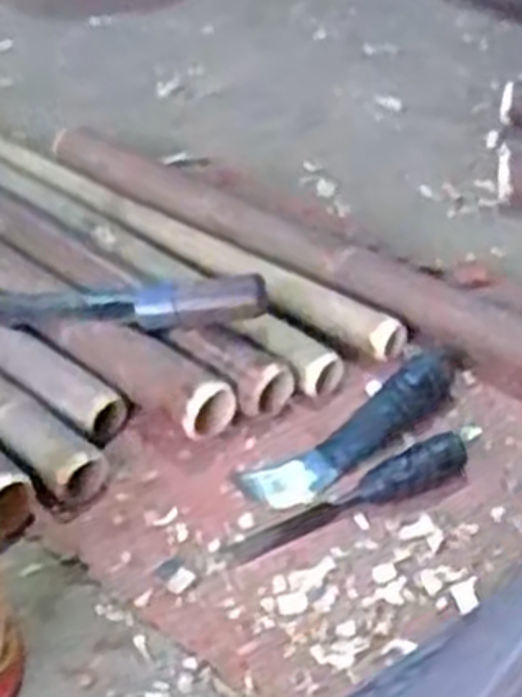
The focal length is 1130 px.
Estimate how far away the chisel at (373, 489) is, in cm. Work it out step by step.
Edges: (224, 561), (465, 440)
Real size ≈ 21.3 cm
Size in the image = √((465 − 224)² + (561 − 440)²) = 270 px
Depth = focal length × real size / size in the image = 1130 × 21.3 / 270 = 89.1 cm
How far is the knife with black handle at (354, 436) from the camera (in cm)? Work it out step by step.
Edges: (255, 501), (455, 364)
Real size ≈ 20.1 cm
Size in the image = √((455 − 255)² + (501 − 364)²) = 242 px
Depth = focal length × real size / size in the image = 1130 × 20.1 / 242 = 93.9 cm
